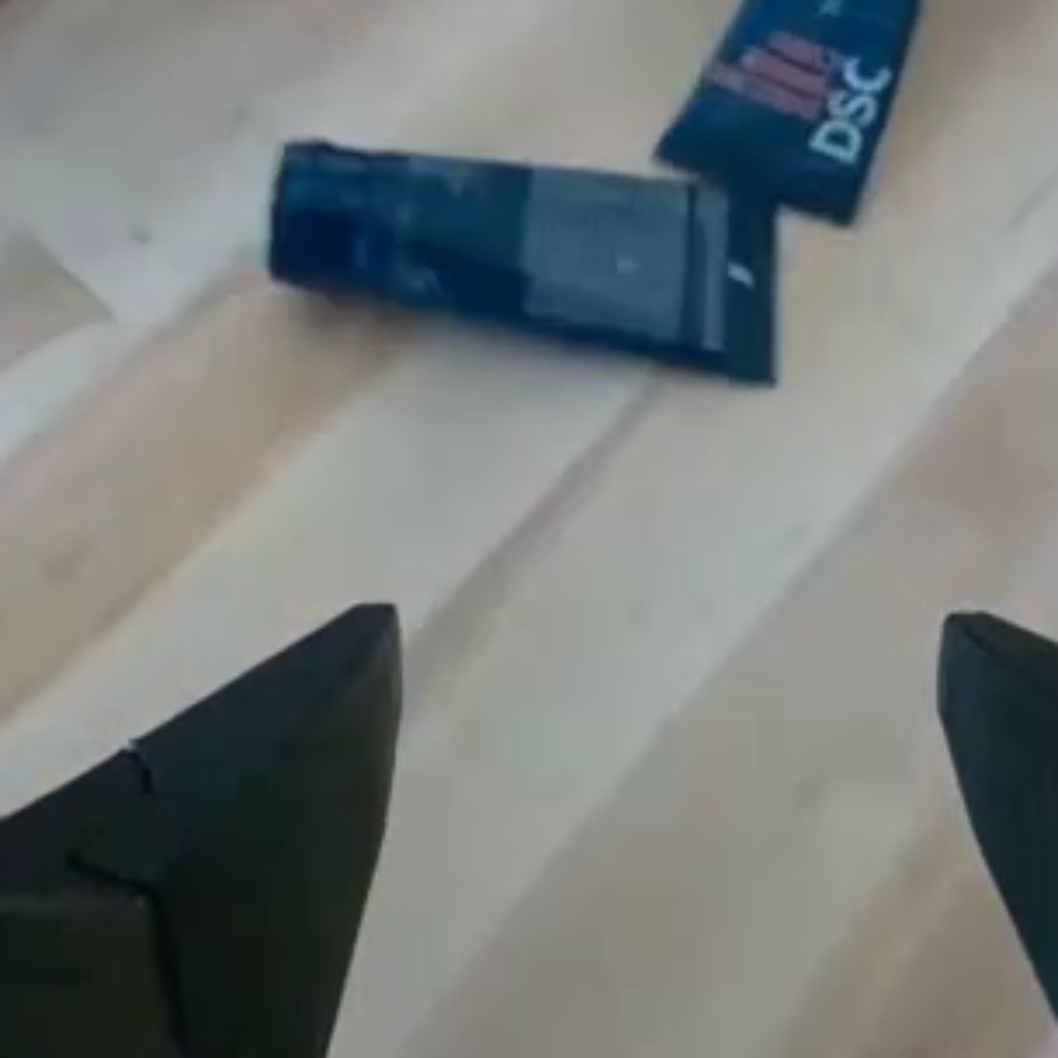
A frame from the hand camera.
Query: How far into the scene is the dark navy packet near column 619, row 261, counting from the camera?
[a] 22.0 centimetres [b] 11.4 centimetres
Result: [a]
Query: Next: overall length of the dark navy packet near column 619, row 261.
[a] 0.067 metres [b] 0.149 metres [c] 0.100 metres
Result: [c]
